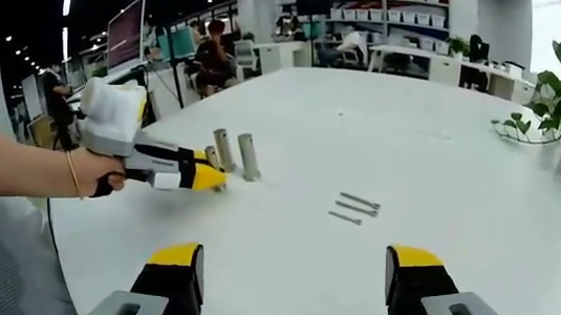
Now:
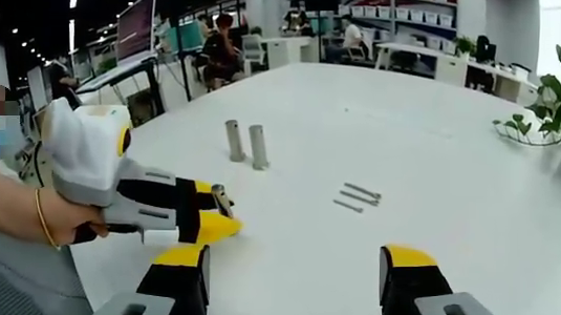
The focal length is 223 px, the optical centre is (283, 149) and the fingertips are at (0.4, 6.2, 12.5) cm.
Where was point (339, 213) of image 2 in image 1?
[335, 225]
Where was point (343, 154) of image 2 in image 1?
[338, 162]
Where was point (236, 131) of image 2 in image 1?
[225, 141]
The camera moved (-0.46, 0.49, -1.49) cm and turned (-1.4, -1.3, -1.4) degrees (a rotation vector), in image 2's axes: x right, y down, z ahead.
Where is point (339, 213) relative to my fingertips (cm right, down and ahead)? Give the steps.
Same point in image 1: (335, 225)
Lens distortion: small
Corrected for the turn = (335, 225) rotated by (1.4, 1.3, 1.4) degrees = (338, 221)
Disparity in y = 221 - 213 = 8 px, too small to triangulate
Depth by eye ≈ 24.2 cm
Right of the camera ≈ 6.4 cm
Down from the camera ≈ 7.3 cm
Offset = (right, down, depth) - fingertips = (6.4, 7.3, 24.2) - (0.4, 6.2, 12.5) = (6.0, 1.1, 11.7) cm
If I closed now, would that point be between the fingertips? no
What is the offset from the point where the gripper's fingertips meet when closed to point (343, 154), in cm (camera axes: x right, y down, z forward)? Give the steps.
Same point in image 1: (338, 162)
Lens distortion: small
Corrected for the turn = (338, 162) rotated by (1.4, 1.3, 1.4) degrees = (343, 158)
Disparity in y = 158 - 154 = 4 px, too small to triangulate
Depth by eye ≈ 34.7 cm
Right of the camera ≈ 9.5 cm
Down from the camera ≈ 0.9 cm
Offset = (right, down, depth) - fingertips = (9.5, 0.9, 34.7) - (0.4, 6.2, 12.5) = (9.1, -5.3, 22.2) cm
If I closed now, would that point be between the fingertips? no
